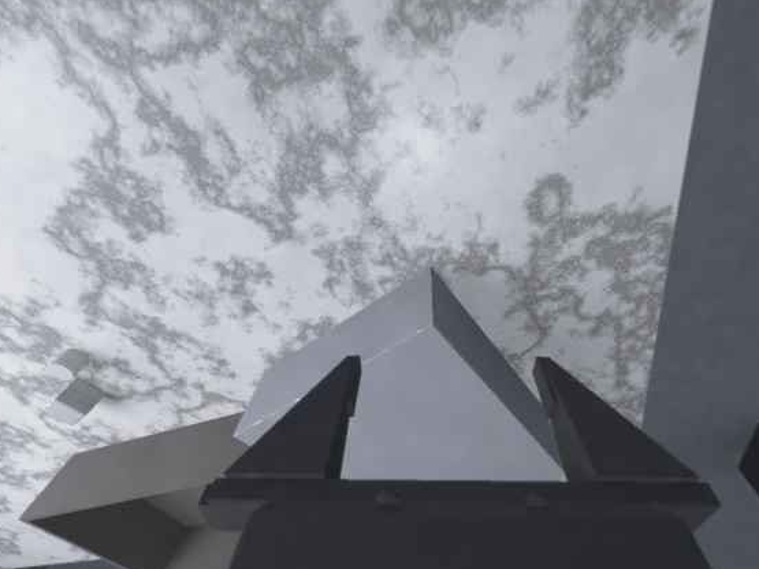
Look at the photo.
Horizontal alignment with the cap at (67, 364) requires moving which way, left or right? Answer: Left
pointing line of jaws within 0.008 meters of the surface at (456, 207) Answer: No
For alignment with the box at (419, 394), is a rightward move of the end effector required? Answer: No
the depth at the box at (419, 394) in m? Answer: 0.215 meters
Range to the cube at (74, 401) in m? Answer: 0.288 meters
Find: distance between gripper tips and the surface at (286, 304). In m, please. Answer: 0.160 meters
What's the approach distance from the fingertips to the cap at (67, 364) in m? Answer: 0.094 meters
